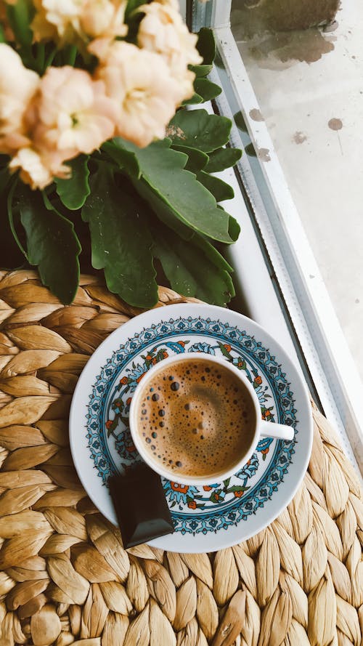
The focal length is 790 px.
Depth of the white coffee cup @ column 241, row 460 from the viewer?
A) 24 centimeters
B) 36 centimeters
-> B) 36 centimeters
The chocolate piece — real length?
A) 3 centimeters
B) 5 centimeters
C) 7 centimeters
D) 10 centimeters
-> A) 3 centimeters
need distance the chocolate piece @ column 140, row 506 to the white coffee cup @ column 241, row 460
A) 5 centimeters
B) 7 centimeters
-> A) 5 centimeters
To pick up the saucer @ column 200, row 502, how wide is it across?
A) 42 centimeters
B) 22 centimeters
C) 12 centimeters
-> C) 12 centimeters
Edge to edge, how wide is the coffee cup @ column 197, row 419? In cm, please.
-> 6 centimeters
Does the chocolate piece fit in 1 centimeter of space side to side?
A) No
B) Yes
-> A) No
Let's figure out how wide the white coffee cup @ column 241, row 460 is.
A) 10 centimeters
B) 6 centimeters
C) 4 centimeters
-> B) 6 centimeters
